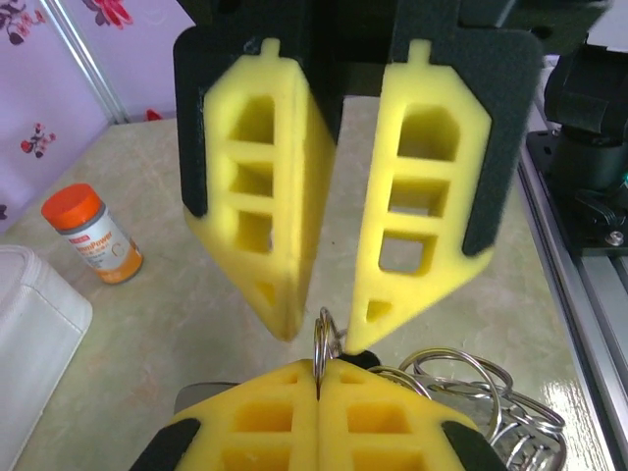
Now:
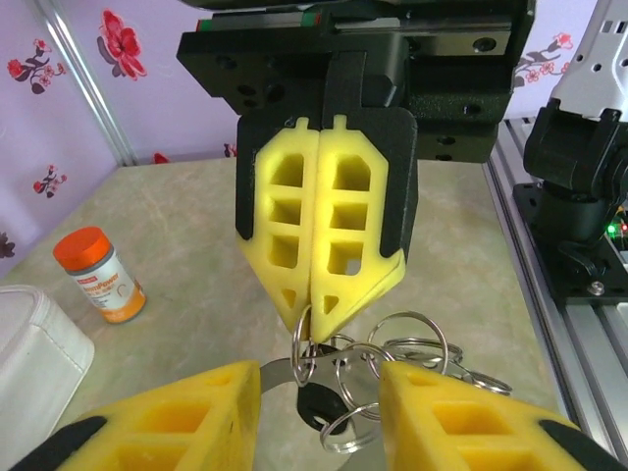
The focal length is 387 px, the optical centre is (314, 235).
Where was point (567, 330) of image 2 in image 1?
[582, 282]
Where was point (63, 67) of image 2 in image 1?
[41, 14]
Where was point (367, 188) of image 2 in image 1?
moved
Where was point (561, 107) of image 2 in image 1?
[589, 41]
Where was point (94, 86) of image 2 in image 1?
[77, 37]
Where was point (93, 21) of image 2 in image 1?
out of view
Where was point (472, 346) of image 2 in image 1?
[482, 300]
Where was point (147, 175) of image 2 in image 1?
[140, 132]
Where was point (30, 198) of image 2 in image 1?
[19, 158]
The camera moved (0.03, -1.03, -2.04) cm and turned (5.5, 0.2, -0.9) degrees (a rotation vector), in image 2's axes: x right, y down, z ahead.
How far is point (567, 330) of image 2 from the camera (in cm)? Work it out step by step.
In image 1: (582, 282)
Lens distortion: small
Corrected for the turn = (582, 282) rotated by (-5.5, -0.2, 0.9) degrees = (583, 324)
Parallax in x = 583 − 567 = 16 px
Pixels from centre = 583 − 314 = 269 px
Depth = (focal length × move right − pixels from centre × move ahead) / parallax = (387 × 0.03 − 269 × (-2.04)) / 16 = (11.61 − (-548.76)) / 16 = 560.37 / 16 = 35.0 cm
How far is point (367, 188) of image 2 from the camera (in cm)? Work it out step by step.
In image 1: it moved, so can't triangulate
Estimated depth ≈ 11.6 cm
